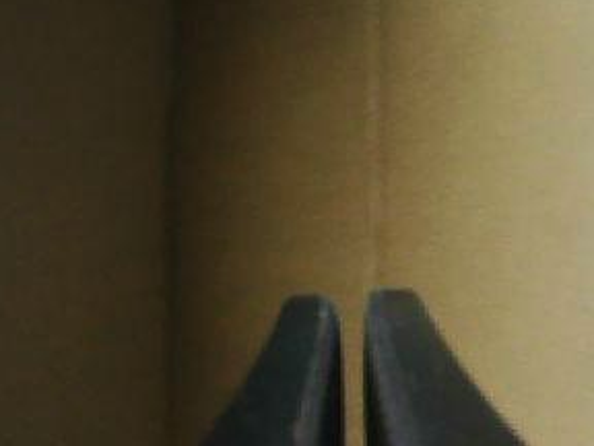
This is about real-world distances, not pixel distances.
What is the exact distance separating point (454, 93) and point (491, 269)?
6.1 centimetres

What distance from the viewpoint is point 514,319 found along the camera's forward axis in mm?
336

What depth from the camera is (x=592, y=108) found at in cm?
31.6

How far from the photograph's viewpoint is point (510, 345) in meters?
0.337

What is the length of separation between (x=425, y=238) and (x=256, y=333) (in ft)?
0.298

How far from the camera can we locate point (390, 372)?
3.84 inches

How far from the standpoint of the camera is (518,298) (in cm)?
33.5

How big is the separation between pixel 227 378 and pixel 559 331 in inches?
5.96

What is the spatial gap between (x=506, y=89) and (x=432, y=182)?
1.70 inches

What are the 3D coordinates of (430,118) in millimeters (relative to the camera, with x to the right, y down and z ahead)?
(47, -37, 357)

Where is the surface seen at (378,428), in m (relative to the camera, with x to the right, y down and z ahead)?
(0.008, 0.019, 0.099)

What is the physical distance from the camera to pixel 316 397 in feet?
0.308

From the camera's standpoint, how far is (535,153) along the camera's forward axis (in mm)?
330

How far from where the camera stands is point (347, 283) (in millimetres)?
382

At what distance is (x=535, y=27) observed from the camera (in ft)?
1.077

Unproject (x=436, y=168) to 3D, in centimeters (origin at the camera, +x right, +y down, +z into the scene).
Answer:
(4.9, -1.9, 35.6)
